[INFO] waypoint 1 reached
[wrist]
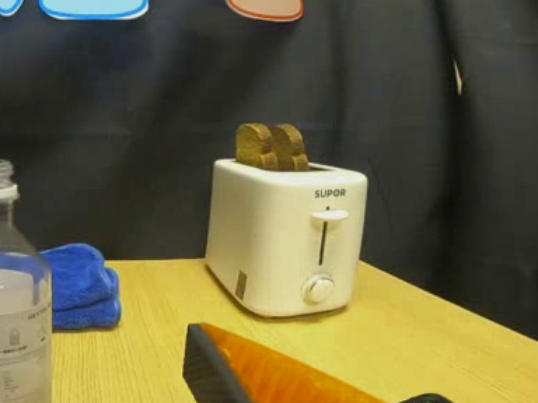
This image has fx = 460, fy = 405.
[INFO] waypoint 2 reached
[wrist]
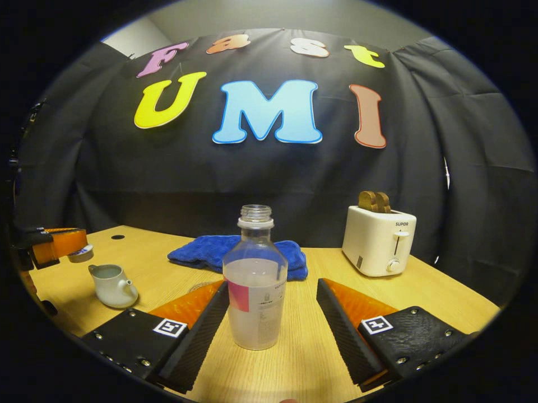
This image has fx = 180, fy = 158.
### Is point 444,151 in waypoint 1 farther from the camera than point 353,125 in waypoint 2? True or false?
True.

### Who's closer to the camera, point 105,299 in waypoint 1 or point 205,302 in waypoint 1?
point 105,299 in waypoint 1

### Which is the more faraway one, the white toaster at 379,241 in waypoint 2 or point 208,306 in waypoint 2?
white toaster at 379,241 in waypoint 2

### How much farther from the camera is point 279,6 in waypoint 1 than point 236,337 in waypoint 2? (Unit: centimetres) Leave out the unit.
47

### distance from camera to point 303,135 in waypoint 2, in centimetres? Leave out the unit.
53

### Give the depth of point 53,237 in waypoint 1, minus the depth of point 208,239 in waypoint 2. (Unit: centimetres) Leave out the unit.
8

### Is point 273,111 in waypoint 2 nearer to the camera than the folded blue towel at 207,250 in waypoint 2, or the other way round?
folded blue towel at 207,250 in waypoint 2

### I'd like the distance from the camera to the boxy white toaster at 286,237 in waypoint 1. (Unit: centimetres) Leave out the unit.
42

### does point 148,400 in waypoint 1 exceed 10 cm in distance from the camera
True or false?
True.

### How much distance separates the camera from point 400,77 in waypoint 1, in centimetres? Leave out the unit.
72

